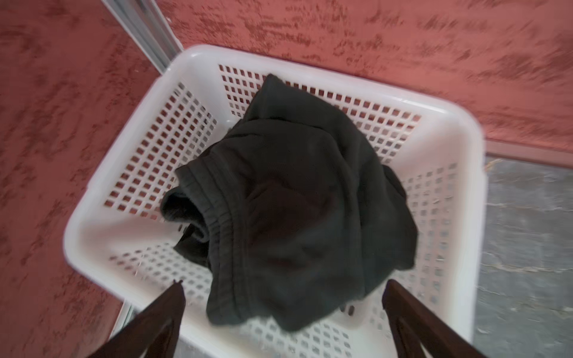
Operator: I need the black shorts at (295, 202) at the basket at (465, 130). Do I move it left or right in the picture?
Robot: right
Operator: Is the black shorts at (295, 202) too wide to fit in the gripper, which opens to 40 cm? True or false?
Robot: False.
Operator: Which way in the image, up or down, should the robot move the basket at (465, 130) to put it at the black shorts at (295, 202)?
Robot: down
